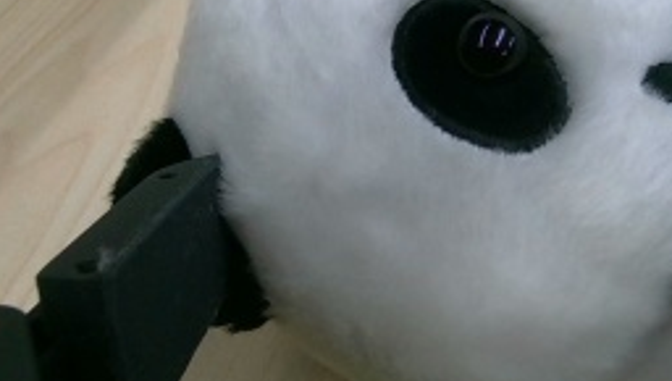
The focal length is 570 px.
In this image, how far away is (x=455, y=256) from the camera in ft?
0.277

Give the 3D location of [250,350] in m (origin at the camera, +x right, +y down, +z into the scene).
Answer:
(-0.022, 0.042, 0.159)

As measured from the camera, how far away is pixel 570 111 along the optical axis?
0.231ft

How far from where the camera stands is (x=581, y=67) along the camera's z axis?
0.223 ft

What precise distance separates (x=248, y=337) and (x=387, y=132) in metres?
0.099

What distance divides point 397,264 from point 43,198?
0.134m

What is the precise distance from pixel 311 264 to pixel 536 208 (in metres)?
0.033

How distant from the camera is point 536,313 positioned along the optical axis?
8.3 cm

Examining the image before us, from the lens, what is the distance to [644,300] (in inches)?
2.92

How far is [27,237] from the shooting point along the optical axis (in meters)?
0.171

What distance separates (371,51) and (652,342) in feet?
0.192

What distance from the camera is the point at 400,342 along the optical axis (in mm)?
90

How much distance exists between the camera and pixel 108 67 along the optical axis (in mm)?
194

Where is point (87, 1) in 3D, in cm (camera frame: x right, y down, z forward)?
(-8.5, -6.6, 20.4)

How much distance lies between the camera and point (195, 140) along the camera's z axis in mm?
89

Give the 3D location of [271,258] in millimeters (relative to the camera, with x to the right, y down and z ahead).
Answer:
(-9, 10, 86)

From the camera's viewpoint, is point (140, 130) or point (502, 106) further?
point (140, 130)

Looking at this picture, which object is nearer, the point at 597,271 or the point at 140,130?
the point at 597,271

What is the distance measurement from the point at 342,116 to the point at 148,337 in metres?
0.039

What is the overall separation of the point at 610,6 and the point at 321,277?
0.180ft
